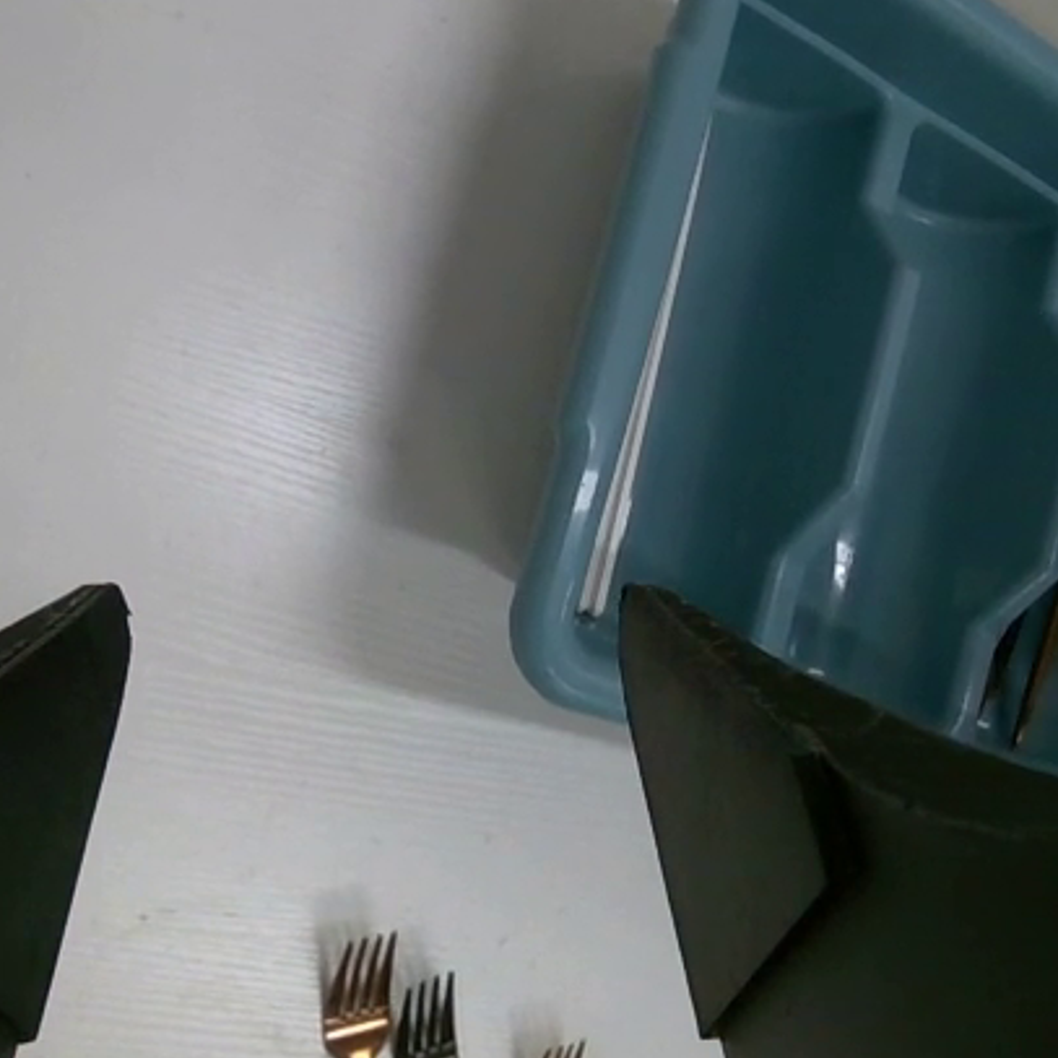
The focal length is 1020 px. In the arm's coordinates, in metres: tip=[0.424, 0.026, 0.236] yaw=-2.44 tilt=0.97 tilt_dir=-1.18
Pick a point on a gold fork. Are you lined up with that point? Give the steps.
Gold fork: pixel (360, 994)
Spot straight below the gripper: (128, 552)
Offset right in the picture: about 0.087 m
Offset up in the picture: about -0.173 m
Picture right, in the arm's axes = (cos(yaw), sin(yaw)) = (cos(-2.44), sin(-2.44)) = (-0.764, -0.645)
Picture up, in the arm's axes = (-sin(yaw), cos(yaw)) = (0.645, -0.764)
Move = offset right * picture right + offset up * picture up = 0.087 * (-0.764, -0.645) + (-0.173) * (0.645, -0.764) = (-0.178, 0.076) m
Goal = tip + move = (0.424, 0.026) + (-0.178, 0.076) = (0.246, 0.102) m
Length of the move = sqrt((-0.178)^2 + 0.076^2) = 0.194 m
Lined up (within 0.02 m)? 0.194 >= 0.02, so no
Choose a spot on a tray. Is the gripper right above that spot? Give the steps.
Tray: pixel (827, 422)
Spot straight below the gripper: (128, 552)
Offset right in the picture: about 0.259 m
Offset up in the picture: about 0.047 m
Picture right, in the arm's axes = (cos(yaw), sin(yaw)) = (cos(-2.44), sin(-2.44)) = (-0.764, -0.645)
Picture up, in the arm's axes = (-sin(yaw), cos(yaw)) = (0.645, -0.764)
Move = offset right * picture right + offset up * picture up = 0.259 * (-0.764, -0.645) + 0.047 * (0.645, -0.764) = (-0.168, -0.203) m
Goal = tip + move = (0.424, 0.026) + (-0.168, -0.203) = (0.256, -0.177) m
Length of the move = sqrt((-0.168)^2 + (-0.203)^2) = 0.264 m
Lined up (within 0.02 m)? 0.264 >= 0.02, so no
